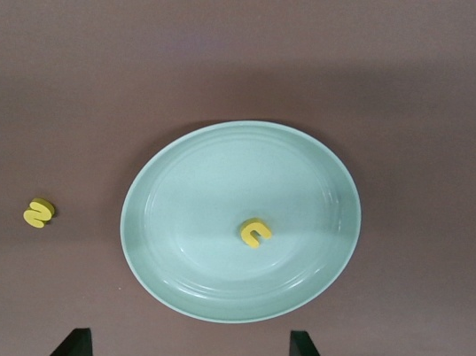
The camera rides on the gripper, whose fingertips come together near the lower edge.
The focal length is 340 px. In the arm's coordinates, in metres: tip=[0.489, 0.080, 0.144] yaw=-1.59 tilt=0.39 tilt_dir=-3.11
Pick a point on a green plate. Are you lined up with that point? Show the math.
Green plate: pixel (198, 185)
Where the gripper would land: (197, 202)
Offset right in the image ≈ 0.001 m
Offset up in the image ≈ 0.016 m
Image right, in the arm's axes = (cos(yaw), sin(yaw)) = (cos(-1.59), sin(-1.59)) = (-0.019, -1.000)
Image up, in the arm's axes = (-sin(yaw), cos(yaw)) = (1.000, -0.019)
Move = offset right × image right + offset up × image up = 0.001 × (-0.019, -1.000) + 0.016 × (1.000, -0.019) = (0.016, -0.001) m
New position = tip + move = (0.489, 0.080) + (0.016, -0.001) = (0.505, 0.079) m
Length of the move = √(0.016² + (-0.001)²) = 0.016 m
Lined up (within 0.02 m)? 0.016 < 0.02, so yes
